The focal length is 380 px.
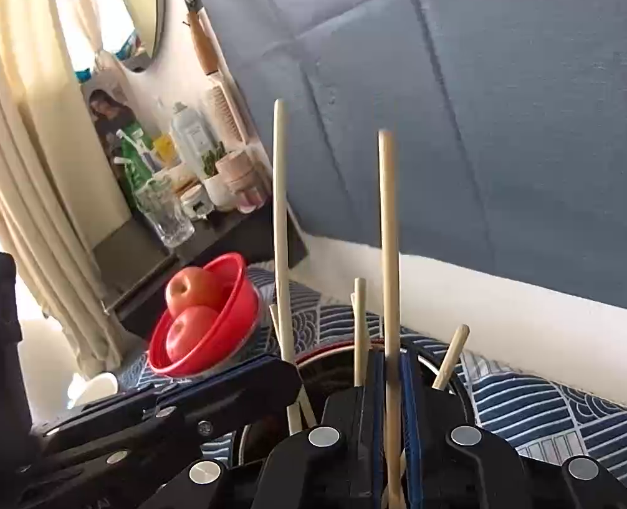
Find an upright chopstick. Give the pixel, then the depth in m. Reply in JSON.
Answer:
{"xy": [389, 239], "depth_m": 0.140}

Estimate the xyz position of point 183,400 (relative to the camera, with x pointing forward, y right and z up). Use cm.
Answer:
(12.0, -4.6, -4.9)

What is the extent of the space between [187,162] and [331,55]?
51.1 cm

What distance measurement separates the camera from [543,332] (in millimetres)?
320

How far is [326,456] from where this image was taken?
7.4 centimetres

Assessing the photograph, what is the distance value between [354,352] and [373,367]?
0.248ft

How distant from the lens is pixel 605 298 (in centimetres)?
28.4

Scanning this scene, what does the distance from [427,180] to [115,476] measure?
376 millimetres

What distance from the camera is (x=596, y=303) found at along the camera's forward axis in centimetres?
29.7

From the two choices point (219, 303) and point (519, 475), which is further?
point (219, 303)

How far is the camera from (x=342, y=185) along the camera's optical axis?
51.2cm

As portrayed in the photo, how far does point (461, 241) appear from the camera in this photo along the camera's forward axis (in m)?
0.40

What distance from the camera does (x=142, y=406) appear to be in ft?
0.48

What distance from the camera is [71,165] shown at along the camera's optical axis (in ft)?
3.14

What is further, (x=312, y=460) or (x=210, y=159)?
(x=210, y=159)

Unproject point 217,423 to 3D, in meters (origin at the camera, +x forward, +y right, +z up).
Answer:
(0.117, -0.034, -0.055)

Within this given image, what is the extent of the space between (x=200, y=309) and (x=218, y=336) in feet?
0.18

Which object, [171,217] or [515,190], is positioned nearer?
[515,190]
